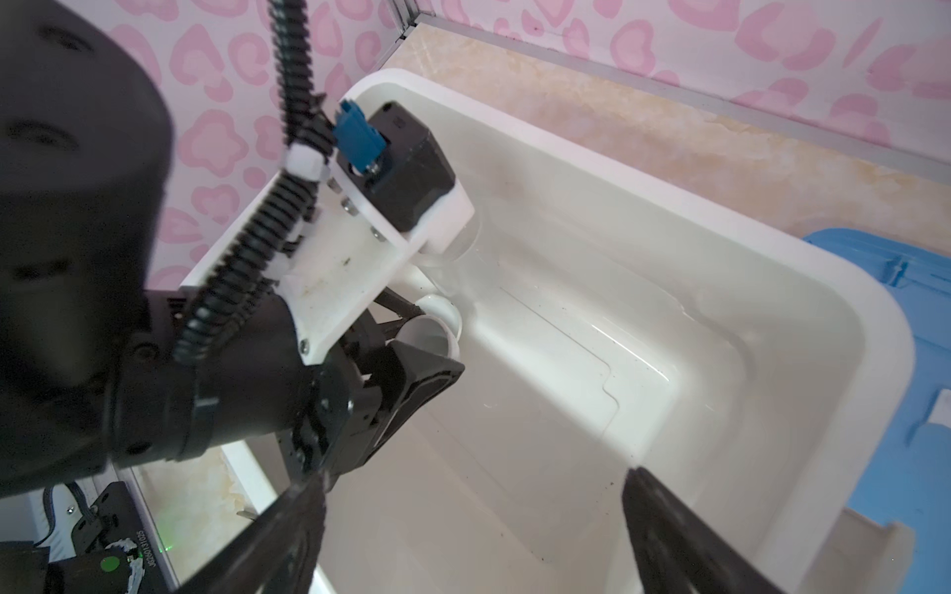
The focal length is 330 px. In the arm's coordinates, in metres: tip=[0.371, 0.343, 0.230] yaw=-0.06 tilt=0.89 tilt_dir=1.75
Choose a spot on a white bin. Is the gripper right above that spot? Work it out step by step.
White bin: at (681, 384)
Where the gripper would land: (538, 456)
Offset right in the image ≈ 0.121 m
Offset up in the image ≈ 0.050 m
Image right, in the arm's axes = (cos(yaw), sin(yaw)) = (cos(-0.06), sin(-0.06)) = (0.998, -0.060)
Image up, in the arm's axes = (-sin(yaw), cos(yaw)) = (0.060, 0.998)
Move = offset right × image right + offset up × image up = 0.121 × (0.998, -0.060) + 0.050 × (0.060, 0.998) = (0.124, 0.043) m
Target = tip + move = (0.371, 0.343) + (0.124, 0.043) = (0.495, 0.386) m
Length of the move = √(0.124² + 0.043²) = 0.131 m
Lined up (within 0.02 m)? 0.131 ≥ 0.02, so no
